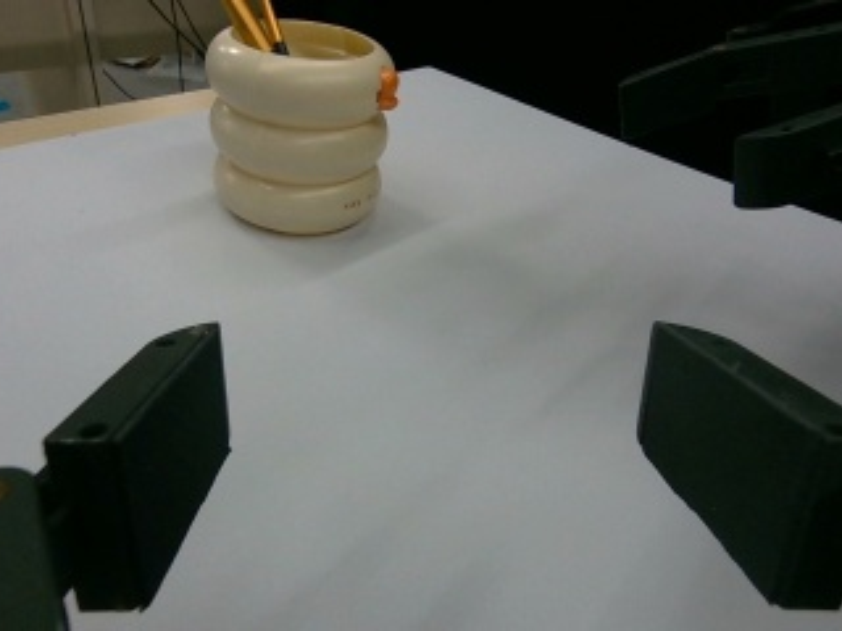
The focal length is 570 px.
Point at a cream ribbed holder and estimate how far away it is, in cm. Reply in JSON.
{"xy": [306, 98], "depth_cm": 28.0}
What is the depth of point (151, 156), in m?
0.392
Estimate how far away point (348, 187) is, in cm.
32.7
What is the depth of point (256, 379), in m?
0.246
